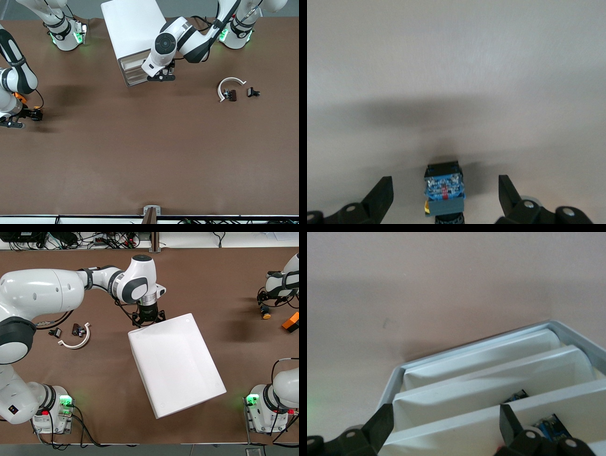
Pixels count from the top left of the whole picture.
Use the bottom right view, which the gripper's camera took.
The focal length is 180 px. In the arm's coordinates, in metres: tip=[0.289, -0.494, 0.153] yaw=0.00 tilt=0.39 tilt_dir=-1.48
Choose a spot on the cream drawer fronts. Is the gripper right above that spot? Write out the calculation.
Cream drawer fronts: at (494, 381)
Where the gripper would land: (448, 338)
Gap right in the picture ≈ 0.061 m
Gap up in the picture ≈ -0.023 m
Picture right, in the arm's axes = (cos(yaw), sin(yaw)) = (cos(0.00), sin(0.00)) = (1.000, 0.000)
Picture up, in the arm's axes = (-sin(yaw), cos(yaw)) = (0.000, 1.000)
Move = gap right · picture right + gap up · picture up = 0.061 · (1.000, 0.000) + (-0.023) · (0.000, 1.000) = (0.061, -0.023) m
Goal = tip + move = (0.289, -0.494) + (0.061, -0.023) = (0.350, -0.517) m
Distance to move = √(0.061² + (-0.023)²) = 0.065 m
Lined up (within 0.02 m)? 0.065 ≥ 0.02, so no
